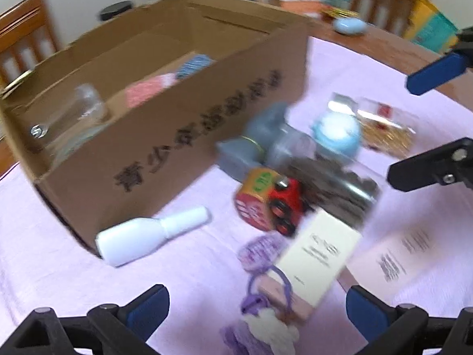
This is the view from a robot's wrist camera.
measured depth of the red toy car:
207 mm
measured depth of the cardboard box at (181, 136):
226 mm
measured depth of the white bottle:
224 mm
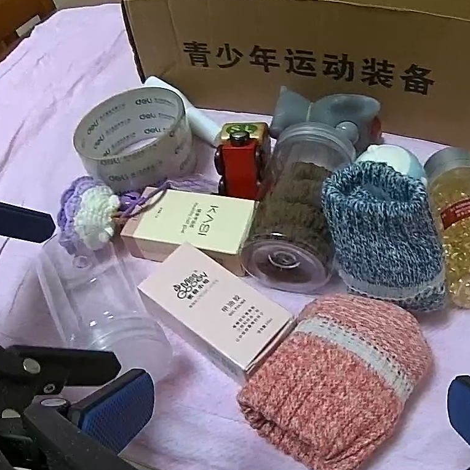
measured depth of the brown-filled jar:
238 mm
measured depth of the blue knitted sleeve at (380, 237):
209 mm
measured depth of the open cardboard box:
293 mm
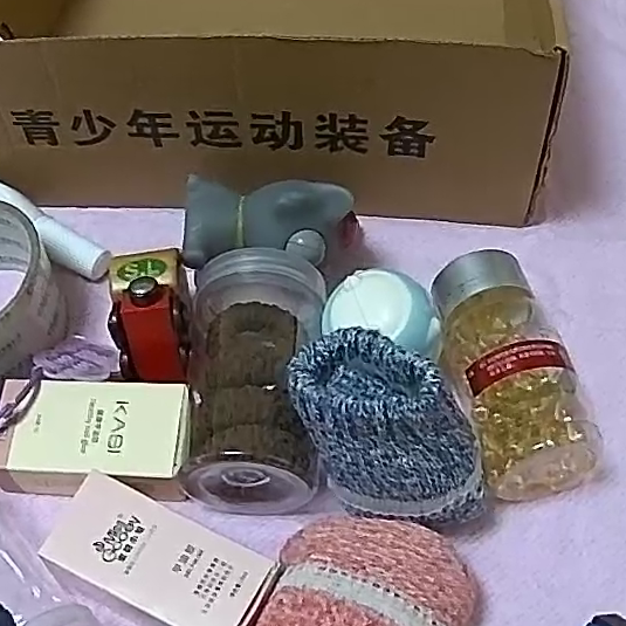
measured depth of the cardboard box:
362 mm
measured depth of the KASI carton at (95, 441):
330 mm
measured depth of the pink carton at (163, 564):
300 mm
